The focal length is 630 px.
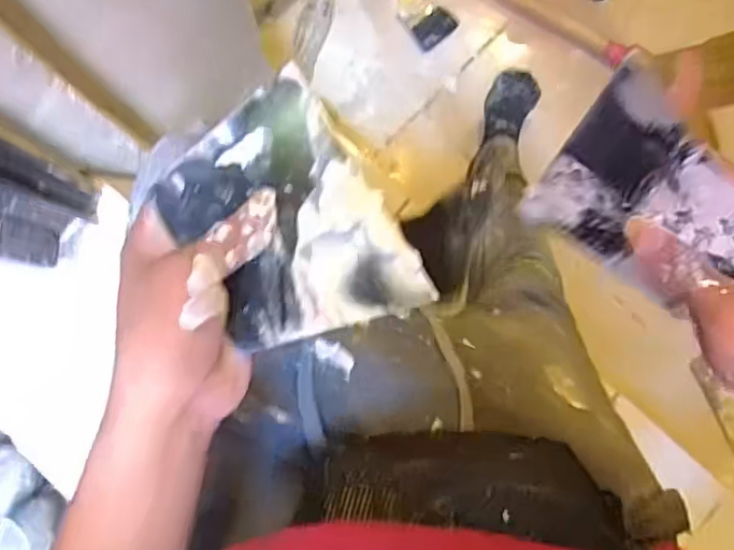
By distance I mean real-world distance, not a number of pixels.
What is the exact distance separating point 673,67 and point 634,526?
0.929 m

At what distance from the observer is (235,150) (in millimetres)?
318

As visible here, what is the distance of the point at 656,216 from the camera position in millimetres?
287

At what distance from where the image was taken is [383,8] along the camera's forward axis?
114.6 cm

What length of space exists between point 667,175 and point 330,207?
0.506 feet

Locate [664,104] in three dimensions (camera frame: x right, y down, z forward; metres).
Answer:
(0.547, -0.313, 1.142)

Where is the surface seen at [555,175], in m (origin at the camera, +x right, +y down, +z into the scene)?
(0.096, -0.051, 0.321)

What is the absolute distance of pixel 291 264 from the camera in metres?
0.311

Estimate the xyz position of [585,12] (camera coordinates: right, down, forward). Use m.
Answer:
(0.415, -0.500, 1.180)

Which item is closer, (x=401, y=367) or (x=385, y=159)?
(x=401, y=367)

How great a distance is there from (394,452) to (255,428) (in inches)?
3.83

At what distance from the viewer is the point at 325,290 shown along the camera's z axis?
0.309 meters

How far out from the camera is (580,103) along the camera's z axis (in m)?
1.215

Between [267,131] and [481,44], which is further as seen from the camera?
[481,44]

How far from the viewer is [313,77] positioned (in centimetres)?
113.2

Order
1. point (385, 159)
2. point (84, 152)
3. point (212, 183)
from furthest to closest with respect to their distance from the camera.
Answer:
point (385, 159)
point (84, 152)
point (212, 183)

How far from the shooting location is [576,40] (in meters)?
1.190

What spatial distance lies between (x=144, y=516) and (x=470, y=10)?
43.07 inches

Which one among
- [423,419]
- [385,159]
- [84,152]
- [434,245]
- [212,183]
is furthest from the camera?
[385,159]

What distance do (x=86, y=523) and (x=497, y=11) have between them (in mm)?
1126

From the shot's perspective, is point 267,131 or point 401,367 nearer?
point 267,131

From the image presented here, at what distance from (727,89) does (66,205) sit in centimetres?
118.3

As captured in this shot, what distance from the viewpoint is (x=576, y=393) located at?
1.895 feet
